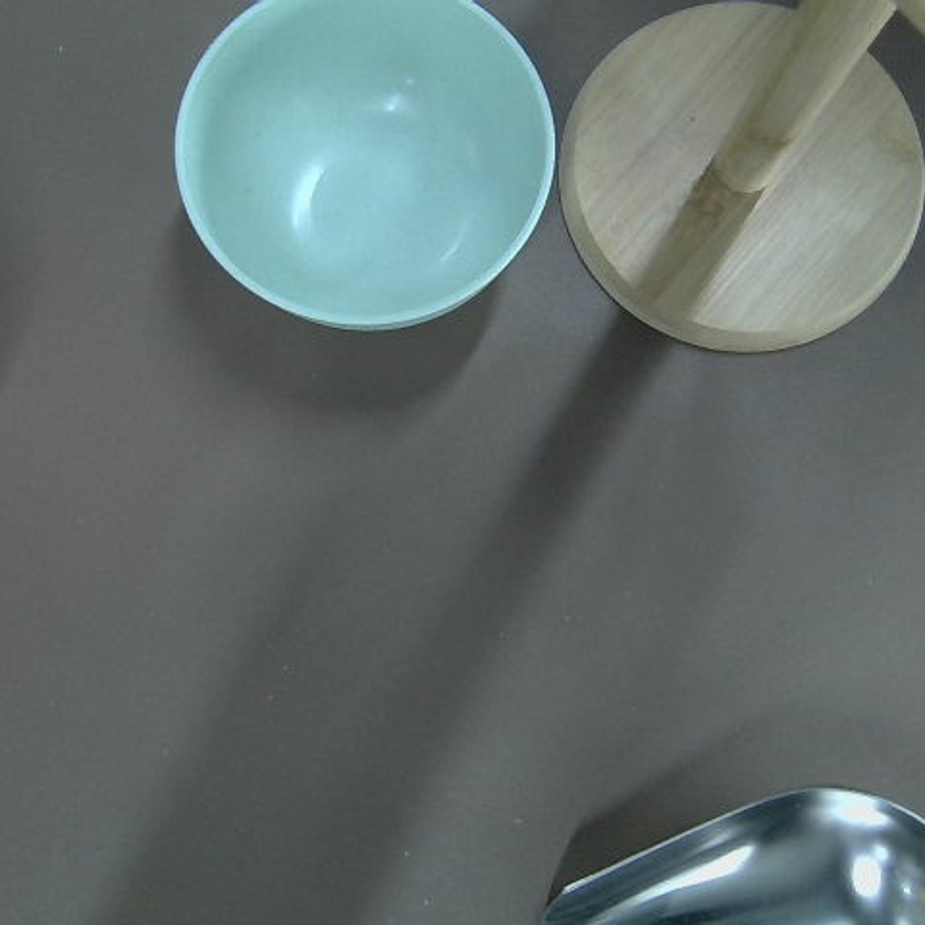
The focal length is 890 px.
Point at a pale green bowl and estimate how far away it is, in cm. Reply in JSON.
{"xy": [365, 143], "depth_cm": 36.2}
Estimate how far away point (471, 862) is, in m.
0.333
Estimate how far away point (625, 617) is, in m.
0.348
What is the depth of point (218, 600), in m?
0.347
